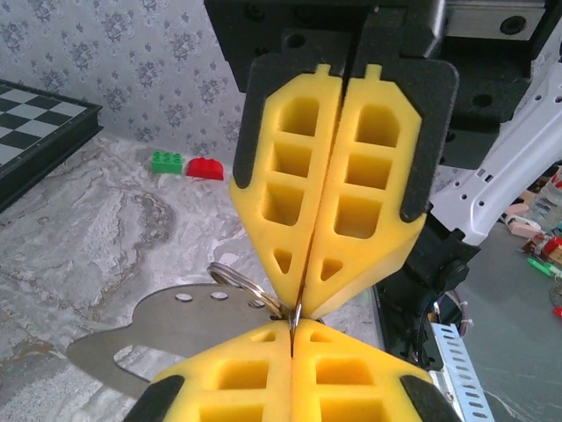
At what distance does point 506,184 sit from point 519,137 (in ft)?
0.16

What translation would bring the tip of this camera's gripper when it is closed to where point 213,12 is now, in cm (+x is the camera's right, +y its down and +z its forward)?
(-2.4, -9.7, 1.4)

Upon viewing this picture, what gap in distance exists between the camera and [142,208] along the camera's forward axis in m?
0.49

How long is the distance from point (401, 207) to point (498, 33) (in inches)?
2.42

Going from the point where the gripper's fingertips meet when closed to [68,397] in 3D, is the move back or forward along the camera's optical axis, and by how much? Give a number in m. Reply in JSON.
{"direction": "forward", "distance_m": 0.198}

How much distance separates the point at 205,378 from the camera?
0.06m

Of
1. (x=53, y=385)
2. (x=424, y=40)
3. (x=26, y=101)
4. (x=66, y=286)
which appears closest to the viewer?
(x=424, y=40)

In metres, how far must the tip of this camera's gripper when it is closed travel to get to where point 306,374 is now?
0.03

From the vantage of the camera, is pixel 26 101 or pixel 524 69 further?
pixel 26 101

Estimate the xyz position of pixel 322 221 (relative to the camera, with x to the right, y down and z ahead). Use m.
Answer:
(0.009, 0.003, 0.088)

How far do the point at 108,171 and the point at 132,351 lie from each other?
0.31m

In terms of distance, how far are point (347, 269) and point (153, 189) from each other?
0.50 metres

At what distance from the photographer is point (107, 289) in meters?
0.38

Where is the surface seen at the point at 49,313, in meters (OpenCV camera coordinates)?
(-0.236, 0.102, 0.342)

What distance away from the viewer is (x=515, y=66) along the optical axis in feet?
0.34

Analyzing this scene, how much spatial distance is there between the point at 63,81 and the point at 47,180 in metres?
0.27

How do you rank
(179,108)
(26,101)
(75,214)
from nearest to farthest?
(75,214) < (26,101) < (179,108)

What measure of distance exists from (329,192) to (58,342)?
0.35m

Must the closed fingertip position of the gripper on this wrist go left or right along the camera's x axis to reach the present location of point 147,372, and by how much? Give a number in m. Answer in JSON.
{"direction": "left", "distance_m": 0.132}

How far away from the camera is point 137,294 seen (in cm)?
38.5

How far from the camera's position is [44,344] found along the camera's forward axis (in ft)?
1.04

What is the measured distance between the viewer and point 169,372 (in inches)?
2.57

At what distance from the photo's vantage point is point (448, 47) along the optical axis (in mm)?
108

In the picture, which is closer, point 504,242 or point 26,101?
point 26,101

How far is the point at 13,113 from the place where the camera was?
516 mm

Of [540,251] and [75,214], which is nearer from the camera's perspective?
[75,214]

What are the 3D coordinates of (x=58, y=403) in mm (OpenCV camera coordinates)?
(-191, 161, 287)
